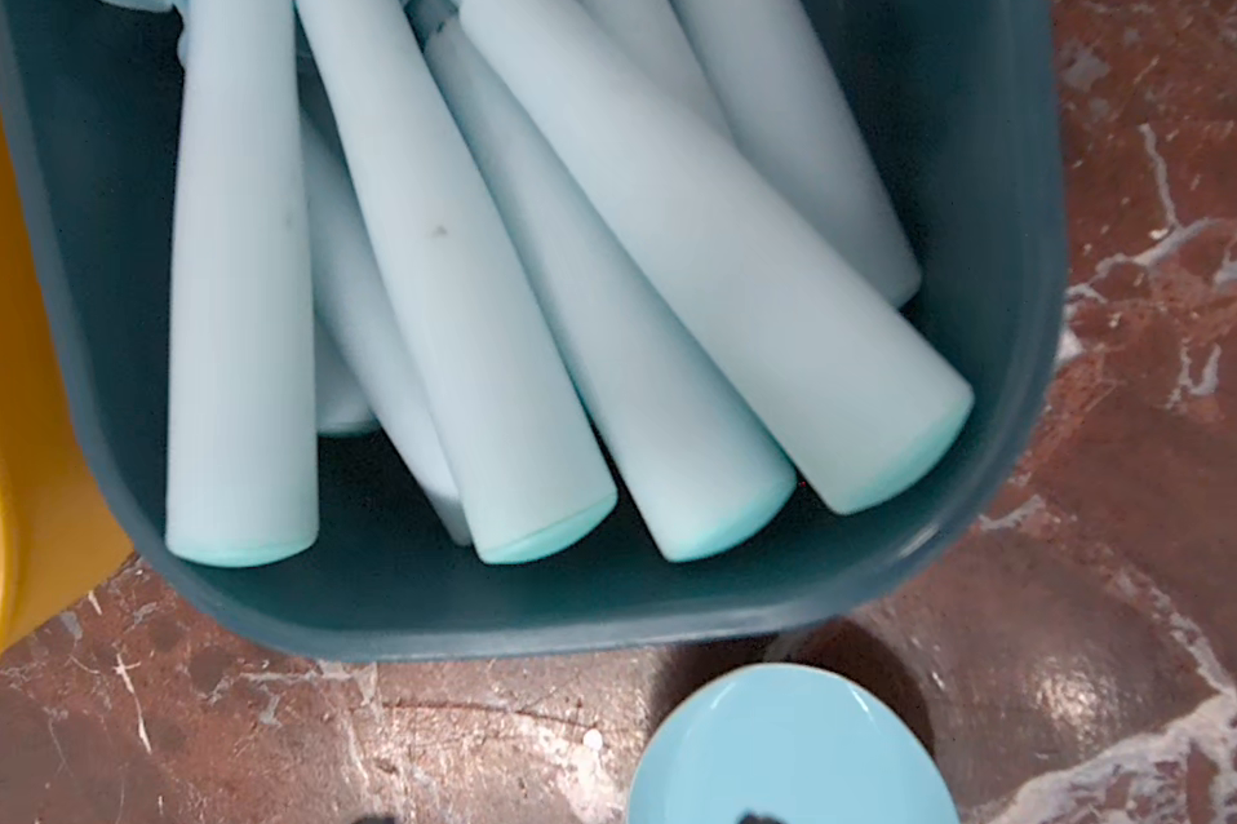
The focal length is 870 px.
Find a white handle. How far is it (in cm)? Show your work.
Position in the image: (739, 5)
Edges: (705, 69), (810, 22)
Size in pixels = sqrt((810 - 705)^2 + (69 - 22)^2) = 115 px
True size ≈ 2.1 cm
Distance = focal length * true size / size in pixels = 870 * 2.1 / 115 = 15.9 cm
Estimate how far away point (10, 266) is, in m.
0.177
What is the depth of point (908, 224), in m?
0.166
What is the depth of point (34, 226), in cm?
15.9
